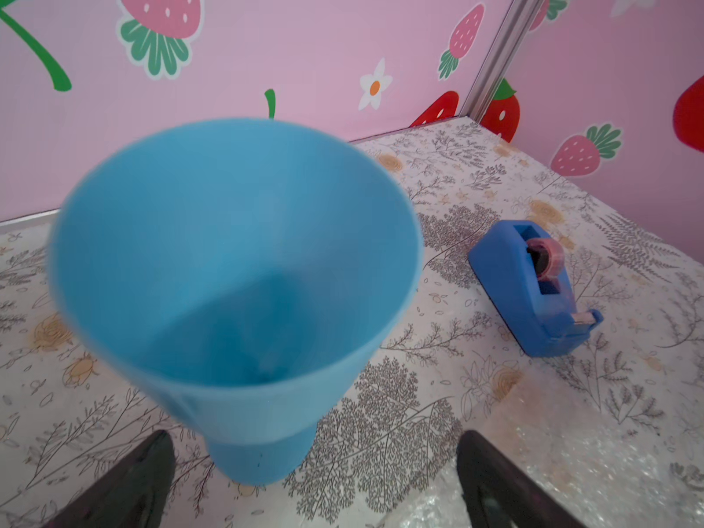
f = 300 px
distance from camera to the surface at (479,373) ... 24 centimetres
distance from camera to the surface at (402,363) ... 23 centimetres
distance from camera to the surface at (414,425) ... 20 centimetres
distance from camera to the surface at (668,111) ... 44 centimetres
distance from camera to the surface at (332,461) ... 18 centimetres
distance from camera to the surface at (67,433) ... 15 centimetres
